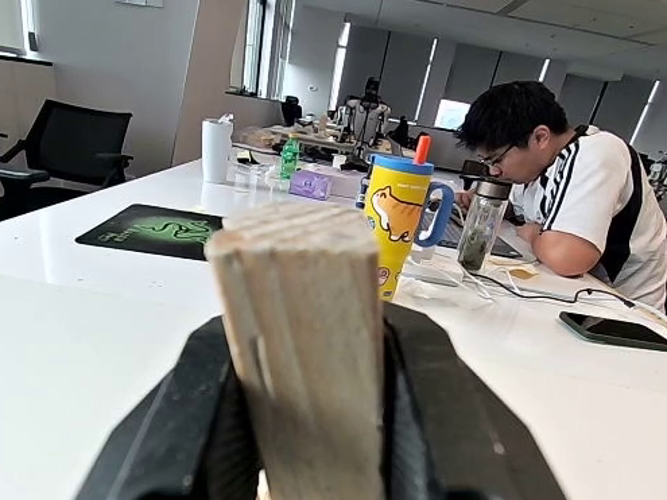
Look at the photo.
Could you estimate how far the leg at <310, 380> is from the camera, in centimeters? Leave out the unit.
6.4
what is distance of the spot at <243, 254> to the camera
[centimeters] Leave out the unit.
6.0
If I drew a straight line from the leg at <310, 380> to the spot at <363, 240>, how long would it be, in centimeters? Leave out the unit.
2.4
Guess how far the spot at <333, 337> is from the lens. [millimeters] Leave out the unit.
62
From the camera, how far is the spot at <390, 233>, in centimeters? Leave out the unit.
58.2
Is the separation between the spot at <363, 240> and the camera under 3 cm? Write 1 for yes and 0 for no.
0
